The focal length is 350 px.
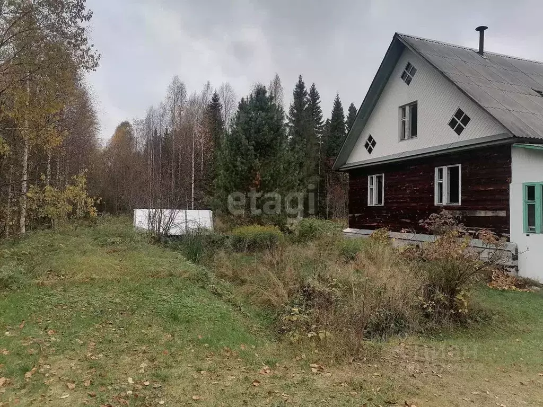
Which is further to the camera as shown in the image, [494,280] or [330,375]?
[494,280]

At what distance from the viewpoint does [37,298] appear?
547 centimetres

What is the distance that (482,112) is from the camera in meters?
9.92

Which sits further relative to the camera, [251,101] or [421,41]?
[251,101]

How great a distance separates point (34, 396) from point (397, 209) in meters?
12.4

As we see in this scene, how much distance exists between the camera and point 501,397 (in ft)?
11.8

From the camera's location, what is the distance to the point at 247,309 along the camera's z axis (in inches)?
253

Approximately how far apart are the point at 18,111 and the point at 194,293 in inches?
215

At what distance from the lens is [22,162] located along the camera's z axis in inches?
478

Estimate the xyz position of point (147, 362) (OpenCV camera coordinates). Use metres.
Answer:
(-1.43, 1.83, 3.98)

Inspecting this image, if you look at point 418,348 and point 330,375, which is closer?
point 330,375

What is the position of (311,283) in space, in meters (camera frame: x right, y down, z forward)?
(0.77, 1.55, 6.71)

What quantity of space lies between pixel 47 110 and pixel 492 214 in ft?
37.7

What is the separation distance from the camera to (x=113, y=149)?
3409cm

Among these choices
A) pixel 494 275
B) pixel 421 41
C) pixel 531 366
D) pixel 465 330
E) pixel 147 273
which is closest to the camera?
pixel 531 366

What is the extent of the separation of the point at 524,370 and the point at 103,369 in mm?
4969

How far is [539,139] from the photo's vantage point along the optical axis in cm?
873

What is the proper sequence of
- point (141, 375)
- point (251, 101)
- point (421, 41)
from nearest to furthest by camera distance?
1. point (141, 375)
2. point (421, 41)
3. point (251, 101)

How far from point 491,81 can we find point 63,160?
17779 mm

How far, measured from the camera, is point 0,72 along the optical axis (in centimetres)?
725

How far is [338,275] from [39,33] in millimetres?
8046

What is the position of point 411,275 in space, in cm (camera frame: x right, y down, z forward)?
(266, 138, 659)

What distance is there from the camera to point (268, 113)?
17016 mm
